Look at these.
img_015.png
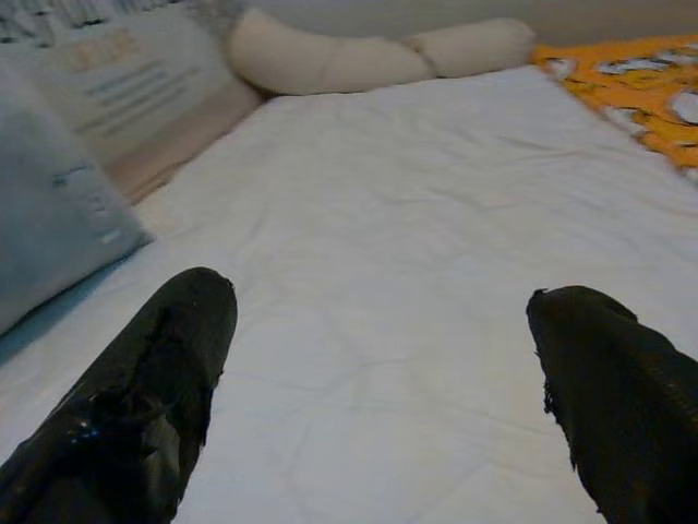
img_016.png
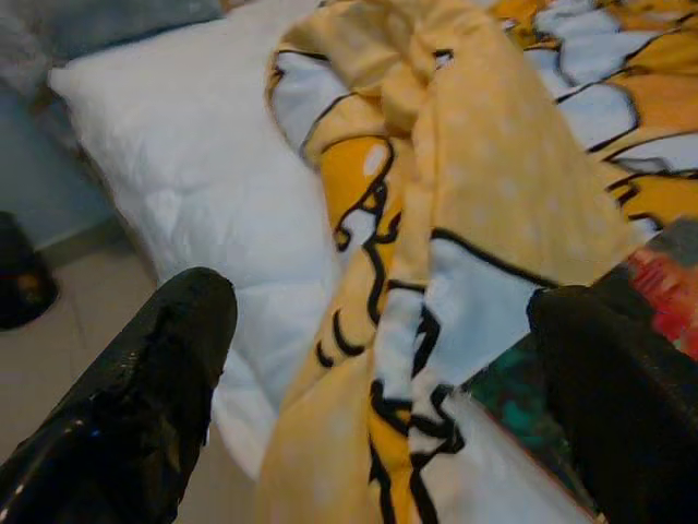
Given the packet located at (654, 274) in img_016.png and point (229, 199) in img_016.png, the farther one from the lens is point (229, 199) in img_016.png.
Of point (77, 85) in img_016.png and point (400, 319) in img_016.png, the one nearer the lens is point (400, 319) in img_016.png.
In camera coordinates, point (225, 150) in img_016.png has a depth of 20.4 inches.
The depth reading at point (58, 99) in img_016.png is 41.9 inches.
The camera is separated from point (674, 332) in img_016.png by 8.0 inches.
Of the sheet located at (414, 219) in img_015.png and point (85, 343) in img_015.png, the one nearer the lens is point (85, 343) in img_015.png.
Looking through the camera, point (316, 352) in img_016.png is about 9.0 inches away.
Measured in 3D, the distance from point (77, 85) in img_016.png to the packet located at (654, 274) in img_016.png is 43.8 inches.
